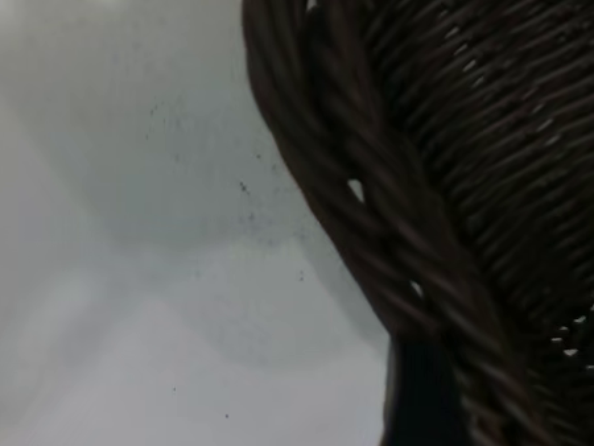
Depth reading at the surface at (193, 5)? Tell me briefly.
Maybe 218 millimeters.
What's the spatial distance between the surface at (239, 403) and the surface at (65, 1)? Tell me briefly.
About 134 millimeters.
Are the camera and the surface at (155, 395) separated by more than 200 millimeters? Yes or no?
Yes
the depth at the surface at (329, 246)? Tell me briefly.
Around 254 millimeters.
